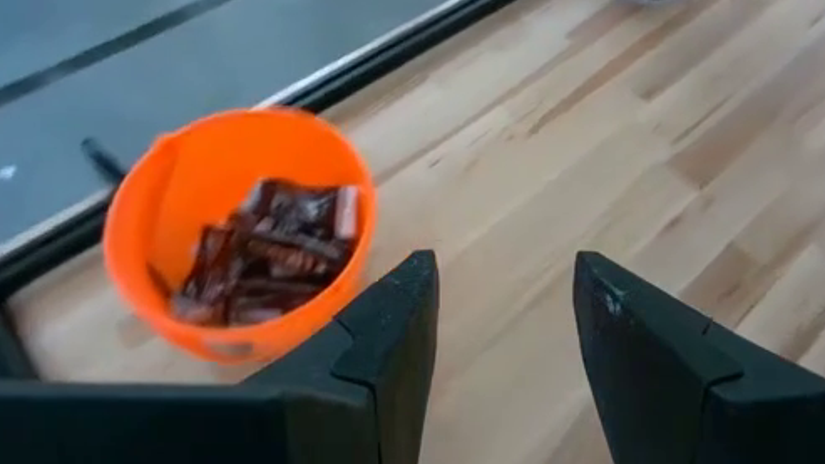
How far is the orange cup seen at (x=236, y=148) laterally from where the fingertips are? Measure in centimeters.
left by 15.9
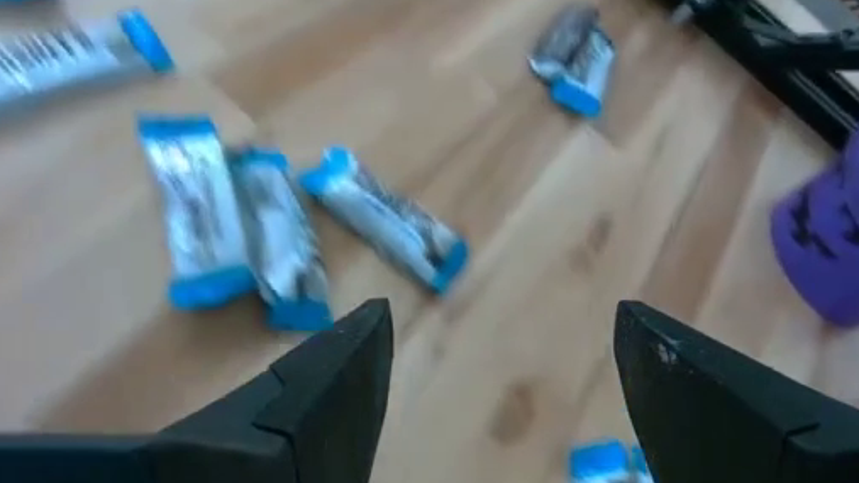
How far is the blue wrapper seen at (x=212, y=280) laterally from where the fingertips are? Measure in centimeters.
left by 11.4
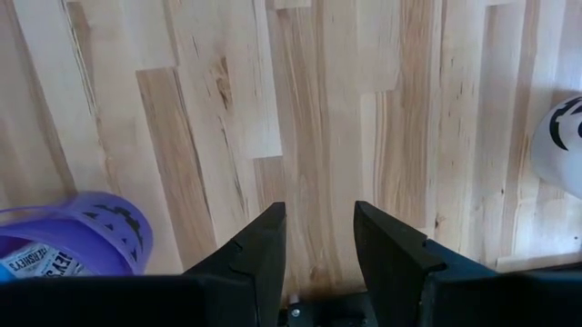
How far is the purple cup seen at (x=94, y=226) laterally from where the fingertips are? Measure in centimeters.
left by 17.9
